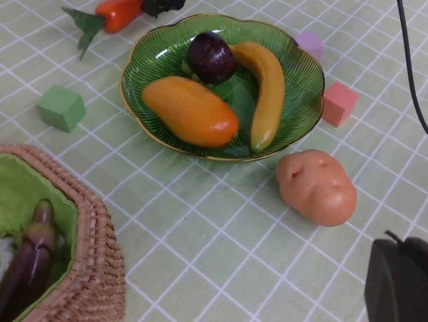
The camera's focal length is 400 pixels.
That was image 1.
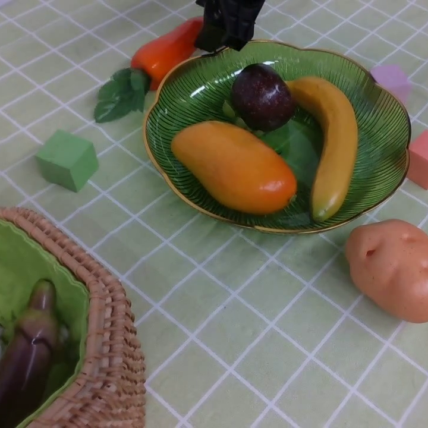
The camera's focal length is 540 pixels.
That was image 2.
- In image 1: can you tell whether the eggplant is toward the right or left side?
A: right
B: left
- B
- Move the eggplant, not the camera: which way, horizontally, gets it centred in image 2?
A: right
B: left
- A
